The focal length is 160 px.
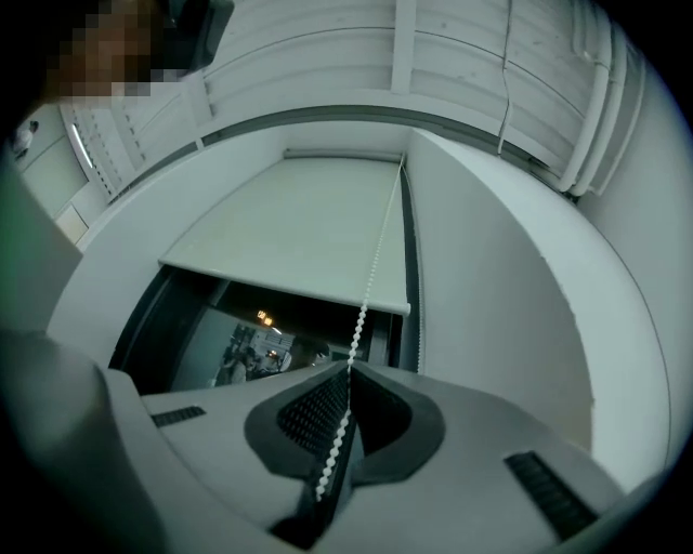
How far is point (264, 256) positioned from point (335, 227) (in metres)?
0.203

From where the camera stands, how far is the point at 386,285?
333 mm

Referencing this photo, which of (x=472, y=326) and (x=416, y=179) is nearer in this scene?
(x=472, y=326)

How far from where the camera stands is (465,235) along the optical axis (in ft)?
0.629

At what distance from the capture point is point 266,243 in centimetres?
40.3

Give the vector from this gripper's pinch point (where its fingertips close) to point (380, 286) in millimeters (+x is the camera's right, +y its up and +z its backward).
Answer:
(76, 32, -226)

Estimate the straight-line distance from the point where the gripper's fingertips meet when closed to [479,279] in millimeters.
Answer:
165

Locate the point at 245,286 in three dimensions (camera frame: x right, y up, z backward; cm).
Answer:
(-24.2, -2.4, -35.3)

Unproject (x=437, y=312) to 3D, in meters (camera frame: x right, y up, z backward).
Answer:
(0.148, -0.059, -0.244)

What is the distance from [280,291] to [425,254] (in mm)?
335

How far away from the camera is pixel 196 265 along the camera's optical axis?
355 mm

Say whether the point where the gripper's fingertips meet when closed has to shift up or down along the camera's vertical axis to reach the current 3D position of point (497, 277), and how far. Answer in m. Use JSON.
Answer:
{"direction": "up", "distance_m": 0.052}

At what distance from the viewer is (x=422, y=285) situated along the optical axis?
0.338m

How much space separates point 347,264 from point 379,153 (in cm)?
92.4

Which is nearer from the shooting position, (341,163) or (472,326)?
(472,326)

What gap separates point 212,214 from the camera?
0.505 metres

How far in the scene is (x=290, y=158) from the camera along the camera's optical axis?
0.919 metres

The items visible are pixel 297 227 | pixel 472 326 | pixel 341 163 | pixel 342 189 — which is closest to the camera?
pixel 472 326

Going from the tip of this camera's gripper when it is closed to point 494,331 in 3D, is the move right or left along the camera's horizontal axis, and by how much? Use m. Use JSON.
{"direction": "right", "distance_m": 0.138}

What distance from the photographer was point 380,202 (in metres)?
0.541

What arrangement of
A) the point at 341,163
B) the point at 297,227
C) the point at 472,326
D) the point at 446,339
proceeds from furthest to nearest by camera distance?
the point at 341,163, the point at 297,227, the point at 446,339, the point at 472,326

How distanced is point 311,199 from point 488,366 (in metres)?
0.616

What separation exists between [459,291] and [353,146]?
3.622 feet

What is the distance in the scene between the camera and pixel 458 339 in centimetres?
17.0

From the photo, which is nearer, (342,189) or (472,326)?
(472,326)

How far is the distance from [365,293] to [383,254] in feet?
0.400

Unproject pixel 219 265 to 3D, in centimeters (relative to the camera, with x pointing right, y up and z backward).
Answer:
(-32.7, 2.6, -35.6)
